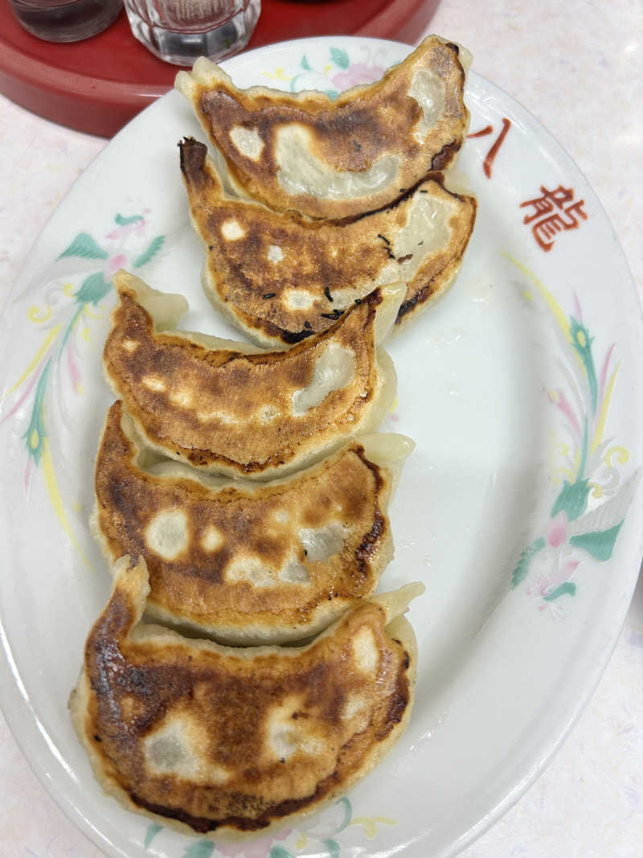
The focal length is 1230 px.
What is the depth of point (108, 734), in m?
0.362
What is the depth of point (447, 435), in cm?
42.1
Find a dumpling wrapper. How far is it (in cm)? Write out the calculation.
Pixel: (239, 712)
Opposite edges: (75, 724), (411, 699)
Apparent span = sqrt((411 - 75)^2 + (724 - 699)^2) = 337 px
True span: about 10.0 cm
Depth = focal length * true span / apparent span = 1230 * 10.0 / 337 = 36.5 cm
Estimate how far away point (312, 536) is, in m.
0.379
